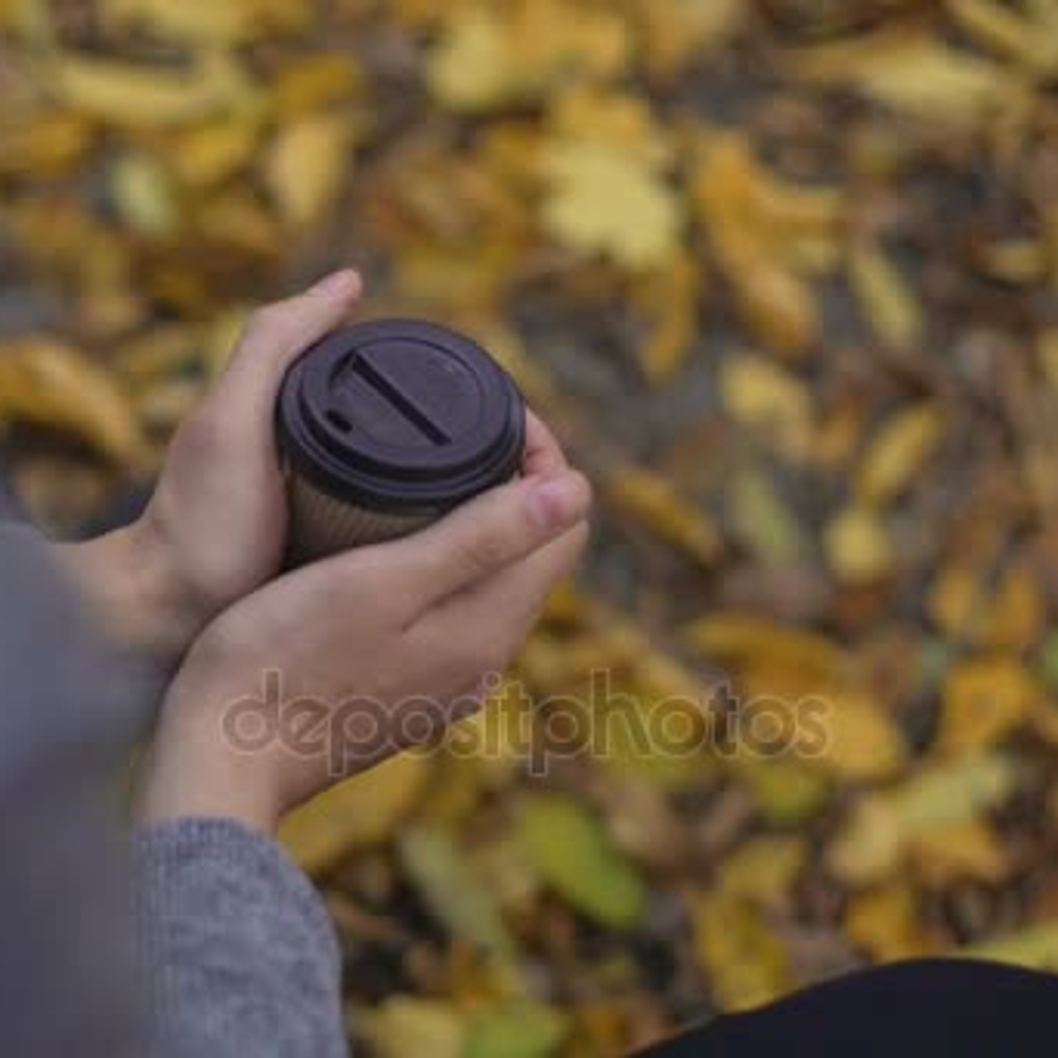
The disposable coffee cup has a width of 8 cm.
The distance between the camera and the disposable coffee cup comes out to 91 cm.
